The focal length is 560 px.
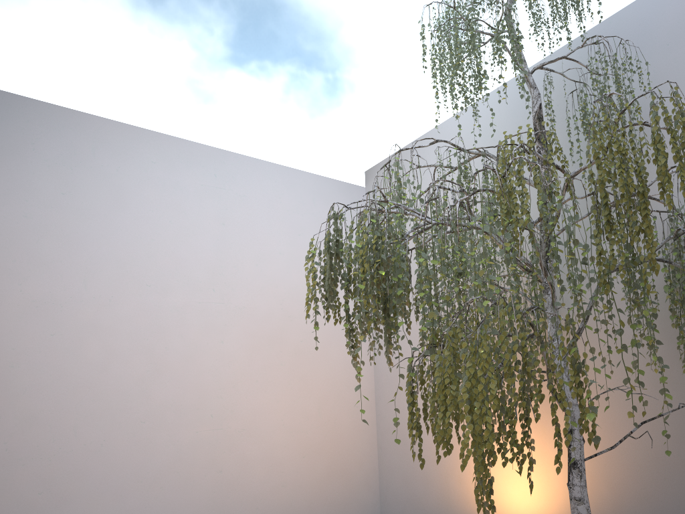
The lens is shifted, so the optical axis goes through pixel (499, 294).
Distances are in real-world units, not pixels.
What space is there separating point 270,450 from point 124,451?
0.91m

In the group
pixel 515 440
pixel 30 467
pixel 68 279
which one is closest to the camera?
pixel 515 440

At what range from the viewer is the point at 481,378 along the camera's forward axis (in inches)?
67.2

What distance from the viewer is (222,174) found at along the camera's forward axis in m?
4.22

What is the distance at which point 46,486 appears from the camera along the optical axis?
3.09 m

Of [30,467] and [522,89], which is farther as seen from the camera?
[30,467]

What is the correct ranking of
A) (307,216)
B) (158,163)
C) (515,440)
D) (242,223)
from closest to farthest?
(515,440), (158,163), (242,223), (307,216)

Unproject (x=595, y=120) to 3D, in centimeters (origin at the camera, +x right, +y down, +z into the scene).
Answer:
(57, -110, 354)

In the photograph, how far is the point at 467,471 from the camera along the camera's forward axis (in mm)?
3983

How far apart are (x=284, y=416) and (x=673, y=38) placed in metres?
3.61

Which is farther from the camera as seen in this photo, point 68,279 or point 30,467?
point 68,279

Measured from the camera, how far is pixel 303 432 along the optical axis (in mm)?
4252

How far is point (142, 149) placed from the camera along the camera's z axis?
3.84 meters

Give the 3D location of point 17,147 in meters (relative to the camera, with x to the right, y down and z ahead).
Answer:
(-2.87, -0.87, 3.33)

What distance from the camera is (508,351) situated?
6.04ft

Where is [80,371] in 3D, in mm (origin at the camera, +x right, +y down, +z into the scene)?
(-2470, 448, 3317)

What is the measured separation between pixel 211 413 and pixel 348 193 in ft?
7.19

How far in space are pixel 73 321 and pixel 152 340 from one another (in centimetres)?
44

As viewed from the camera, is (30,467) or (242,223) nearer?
(30,467)

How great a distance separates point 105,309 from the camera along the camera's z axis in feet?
11.4

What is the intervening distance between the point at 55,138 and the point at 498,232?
127 inches

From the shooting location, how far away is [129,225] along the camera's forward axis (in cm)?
368

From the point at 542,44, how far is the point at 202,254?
2.71 meters
